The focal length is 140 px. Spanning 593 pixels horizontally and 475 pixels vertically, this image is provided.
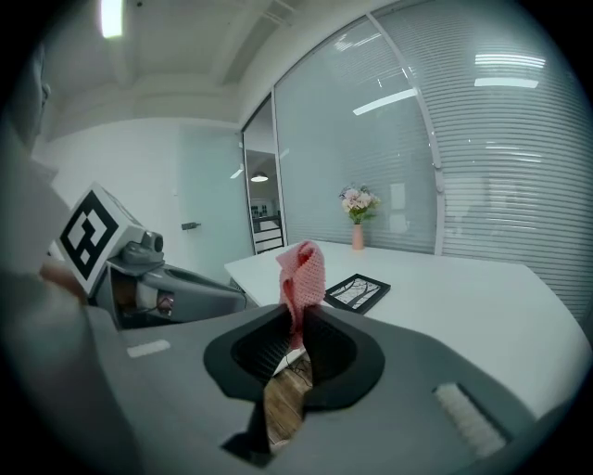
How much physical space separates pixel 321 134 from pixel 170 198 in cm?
174.1

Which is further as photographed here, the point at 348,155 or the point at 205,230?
the point at 205,230

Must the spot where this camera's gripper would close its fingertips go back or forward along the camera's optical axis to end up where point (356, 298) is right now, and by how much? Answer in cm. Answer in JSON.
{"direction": "forward", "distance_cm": 19.0}

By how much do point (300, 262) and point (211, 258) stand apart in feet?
6.18

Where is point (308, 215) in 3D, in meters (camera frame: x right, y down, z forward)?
(0.069, -0.139, 1.010)

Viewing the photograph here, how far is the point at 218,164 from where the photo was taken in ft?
5.28

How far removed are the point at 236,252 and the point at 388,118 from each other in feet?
6.60

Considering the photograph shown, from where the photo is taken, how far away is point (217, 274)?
1.66 meters

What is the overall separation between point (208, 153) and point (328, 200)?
5.749 ft

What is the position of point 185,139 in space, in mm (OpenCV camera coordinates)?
(-1450, -1223, 1299)

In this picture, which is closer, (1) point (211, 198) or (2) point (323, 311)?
(2) point (323, 311)

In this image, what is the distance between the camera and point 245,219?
74.17 inches

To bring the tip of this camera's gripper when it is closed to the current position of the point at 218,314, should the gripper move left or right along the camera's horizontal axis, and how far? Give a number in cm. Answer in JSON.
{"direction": "left", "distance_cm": 6.6}

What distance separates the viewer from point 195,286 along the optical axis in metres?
0.10

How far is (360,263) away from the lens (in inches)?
19.77

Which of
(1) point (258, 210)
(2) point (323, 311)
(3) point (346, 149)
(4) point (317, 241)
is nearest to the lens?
(2) point (323, 311)

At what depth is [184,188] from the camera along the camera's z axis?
137.6 centimetres

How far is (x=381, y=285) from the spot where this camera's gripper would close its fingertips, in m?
0.32

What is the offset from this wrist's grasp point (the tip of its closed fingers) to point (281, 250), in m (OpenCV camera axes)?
(-0.091, 0.038, 0.674)

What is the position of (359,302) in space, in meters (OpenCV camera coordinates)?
(0.136, 0.151, 0.278)

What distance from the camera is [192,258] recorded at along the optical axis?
1465 mm

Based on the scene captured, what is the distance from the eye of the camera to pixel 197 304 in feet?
0.31

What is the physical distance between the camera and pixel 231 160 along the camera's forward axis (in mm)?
1711

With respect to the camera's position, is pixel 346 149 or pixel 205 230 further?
pixel 205 230

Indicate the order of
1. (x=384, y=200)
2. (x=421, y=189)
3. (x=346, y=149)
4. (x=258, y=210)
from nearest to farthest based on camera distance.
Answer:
(x=421, y=189) → (x=384, y=200) → (x=346, y=149) → (x=258, y=210)

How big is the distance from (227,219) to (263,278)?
1.55m

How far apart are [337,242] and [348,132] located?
2.127 feet
